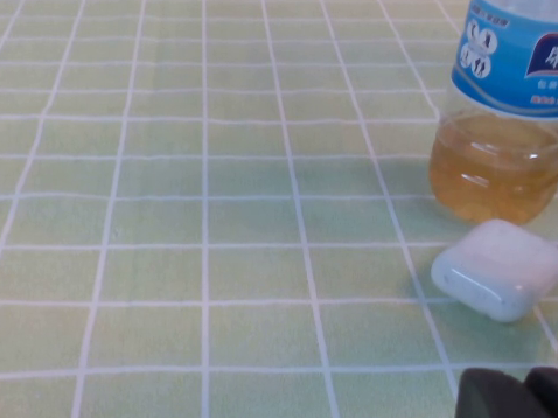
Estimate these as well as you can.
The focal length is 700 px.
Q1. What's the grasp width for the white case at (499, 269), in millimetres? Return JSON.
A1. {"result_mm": 42}

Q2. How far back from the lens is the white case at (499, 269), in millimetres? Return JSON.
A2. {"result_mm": 300}

